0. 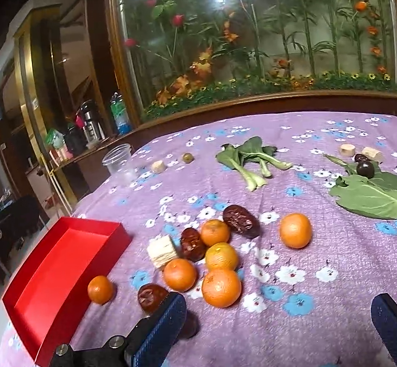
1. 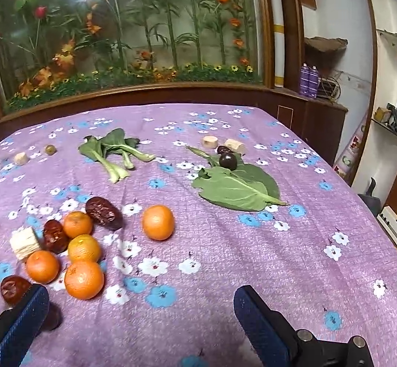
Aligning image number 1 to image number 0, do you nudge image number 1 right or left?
right
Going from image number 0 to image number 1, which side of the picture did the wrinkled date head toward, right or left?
left
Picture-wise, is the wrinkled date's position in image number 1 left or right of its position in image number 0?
left
